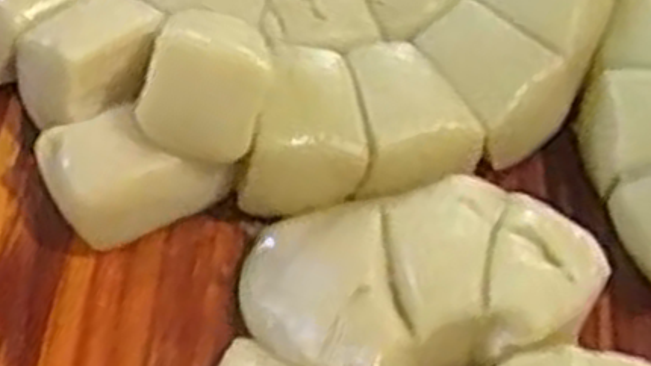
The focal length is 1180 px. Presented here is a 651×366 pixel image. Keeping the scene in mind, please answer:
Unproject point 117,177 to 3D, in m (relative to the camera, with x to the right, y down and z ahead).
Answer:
(-0.081, -0.002, 0.458)

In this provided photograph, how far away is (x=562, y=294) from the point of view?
0.45 metres

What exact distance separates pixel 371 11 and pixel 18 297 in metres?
0.19

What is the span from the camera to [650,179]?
48.5 cm

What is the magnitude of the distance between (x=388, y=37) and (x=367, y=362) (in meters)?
0.15

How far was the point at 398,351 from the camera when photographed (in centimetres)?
43.8

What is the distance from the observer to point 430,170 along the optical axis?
0.48m

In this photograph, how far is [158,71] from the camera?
18.35 inches

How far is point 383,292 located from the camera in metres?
0.45

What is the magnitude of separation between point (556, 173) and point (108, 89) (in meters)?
0.19

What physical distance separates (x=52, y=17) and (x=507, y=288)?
0.21 m

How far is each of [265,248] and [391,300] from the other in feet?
0.19

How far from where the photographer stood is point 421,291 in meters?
0.45

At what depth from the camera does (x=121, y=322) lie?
0.46m

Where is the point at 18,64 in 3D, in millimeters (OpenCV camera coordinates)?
(-131, -50, 492)

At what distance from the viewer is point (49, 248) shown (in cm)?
47.3

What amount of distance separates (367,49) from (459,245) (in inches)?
3.83

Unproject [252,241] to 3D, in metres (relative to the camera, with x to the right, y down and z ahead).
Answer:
(-0.030, 0.024, 0.488)
